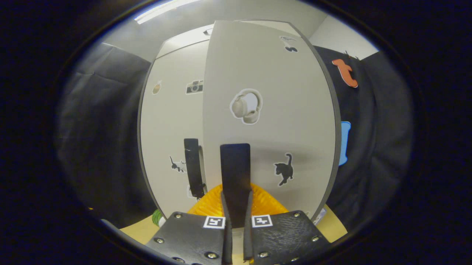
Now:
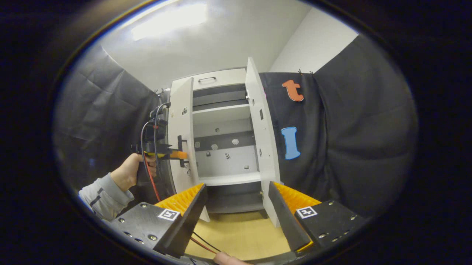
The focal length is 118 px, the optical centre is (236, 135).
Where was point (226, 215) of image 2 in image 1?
hidden
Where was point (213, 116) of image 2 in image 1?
hidden
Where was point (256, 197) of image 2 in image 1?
hidden
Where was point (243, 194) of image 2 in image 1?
hidden
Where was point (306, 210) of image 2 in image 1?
on the gripper
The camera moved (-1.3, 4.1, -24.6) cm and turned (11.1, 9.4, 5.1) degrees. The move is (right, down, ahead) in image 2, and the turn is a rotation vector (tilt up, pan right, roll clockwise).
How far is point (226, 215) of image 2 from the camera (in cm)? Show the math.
In image 1: hidden, so can't triangulate
Depth by eye ≈ 59.6 cm
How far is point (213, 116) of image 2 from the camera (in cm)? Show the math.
In image 1: hidden, so can't triangulate
Depth by eye ≈ 74.1 cm
